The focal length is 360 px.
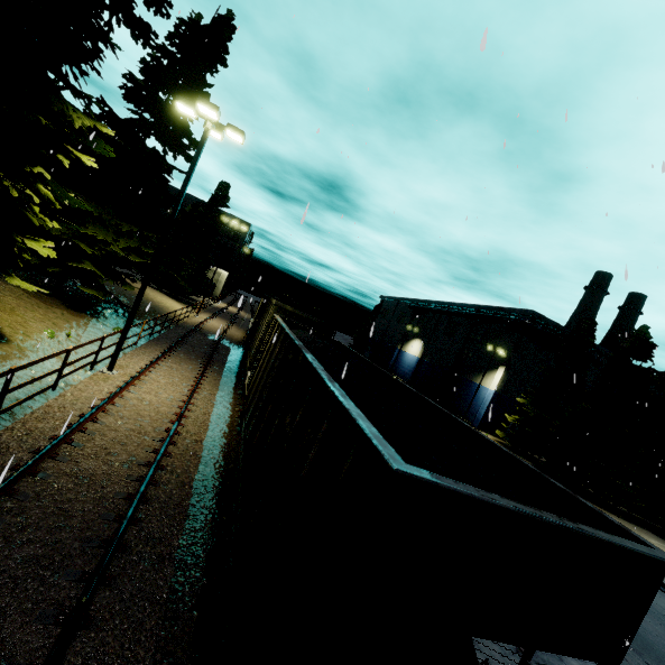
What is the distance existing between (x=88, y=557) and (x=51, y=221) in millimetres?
10840

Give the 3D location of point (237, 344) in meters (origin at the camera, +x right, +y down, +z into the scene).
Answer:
(-7.88, 1.13, 29.79)

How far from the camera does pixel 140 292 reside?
13.1 meters

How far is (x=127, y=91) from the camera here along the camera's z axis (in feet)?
55.9

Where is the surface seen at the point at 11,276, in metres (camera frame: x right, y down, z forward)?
(-9.28, -1.59, 10.40)

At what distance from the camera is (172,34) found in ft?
57.1

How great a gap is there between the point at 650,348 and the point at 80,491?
41.6 metres

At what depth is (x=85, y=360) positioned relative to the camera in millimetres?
13387

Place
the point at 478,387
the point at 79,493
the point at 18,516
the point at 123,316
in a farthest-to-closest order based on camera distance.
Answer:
the point at 478,387 → the point at 123,316 → the point at 79,493 → the point at 18,516

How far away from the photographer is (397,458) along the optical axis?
8.46ft

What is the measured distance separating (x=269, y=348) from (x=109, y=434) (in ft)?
16.2

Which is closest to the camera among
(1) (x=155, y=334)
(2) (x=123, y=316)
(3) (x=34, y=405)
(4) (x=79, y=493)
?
(4) (x=79, y=493)

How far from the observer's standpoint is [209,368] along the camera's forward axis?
62.7 feet

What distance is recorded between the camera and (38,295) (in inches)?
633

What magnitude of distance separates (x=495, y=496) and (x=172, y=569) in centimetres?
613

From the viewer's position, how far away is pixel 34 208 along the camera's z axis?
11.5m

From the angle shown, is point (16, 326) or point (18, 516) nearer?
point (18, 516)

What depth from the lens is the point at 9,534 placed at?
18.0 feet

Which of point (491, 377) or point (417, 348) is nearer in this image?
point (491, 377)

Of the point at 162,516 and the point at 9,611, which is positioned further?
the point at 162,516

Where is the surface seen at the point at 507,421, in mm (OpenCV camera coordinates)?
(22395, 11462, 45662)

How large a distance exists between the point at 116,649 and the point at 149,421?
22.9ft

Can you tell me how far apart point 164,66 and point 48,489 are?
19.0 meters
